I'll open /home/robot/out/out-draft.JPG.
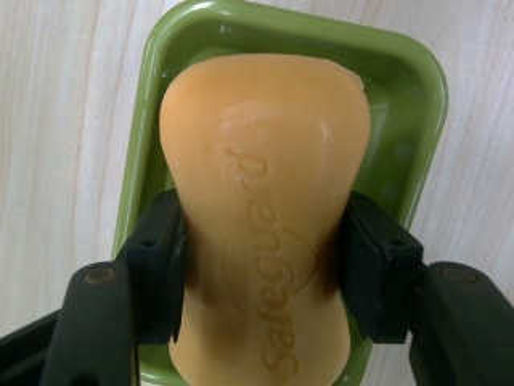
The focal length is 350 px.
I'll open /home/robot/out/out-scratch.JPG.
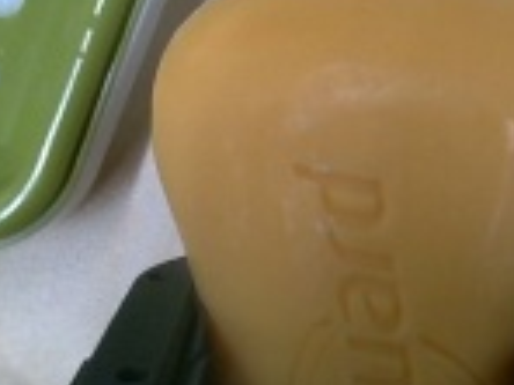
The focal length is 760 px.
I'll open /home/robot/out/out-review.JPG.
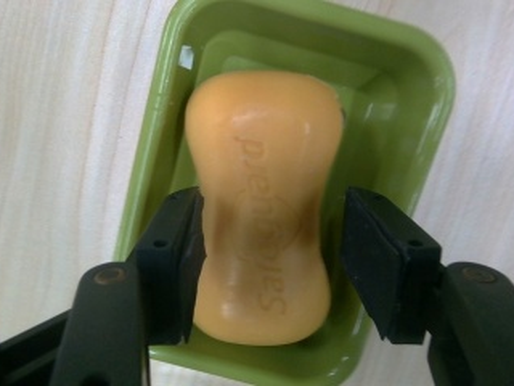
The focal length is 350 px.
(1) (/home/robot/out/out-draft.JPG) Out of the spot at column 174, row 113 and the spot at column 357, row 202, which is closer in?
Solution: The spot at column 174, row 113 is closest.
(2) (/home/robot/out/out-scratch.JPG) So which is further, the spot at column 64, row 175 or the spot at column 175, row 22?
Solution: The more distant is the spot at column 175, row 22.
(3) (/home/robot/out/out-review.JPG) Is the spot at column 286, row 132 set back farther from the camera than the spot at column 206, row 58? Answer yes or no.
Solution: No.
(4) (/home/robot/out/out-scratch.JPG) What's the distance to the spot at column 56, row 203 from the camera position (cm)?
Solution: Looks like 13.8 cm.
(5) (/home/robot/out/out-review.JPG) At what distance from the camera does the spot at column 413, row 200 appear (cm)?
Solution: 11.6 cm or so.
